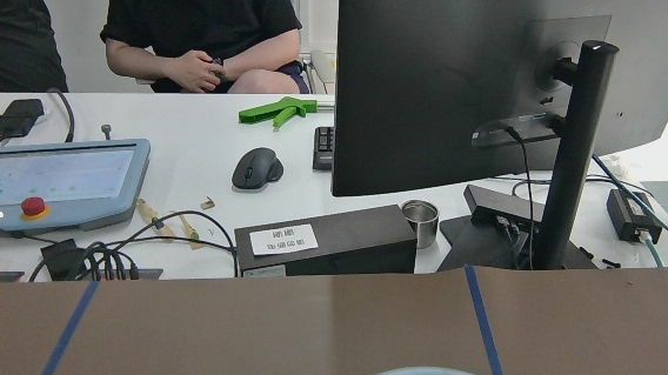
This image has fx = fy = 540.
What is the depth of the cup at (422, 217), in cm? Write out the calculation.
Actual size ~ 6.7 cm
Endpoints: (415, 200), (433, 243)
Apparent size = sqrt((433 - 415)**2 + (243 - 200)**2) = 47 px
Distance from the camera = focal length * actual size / apparent size = 540 * 6.7 / 47 = 77.0 cm
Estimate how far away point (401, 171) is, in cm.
66.4
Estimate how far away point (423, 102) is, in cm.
61.3
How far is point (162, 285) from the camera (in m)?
0.57
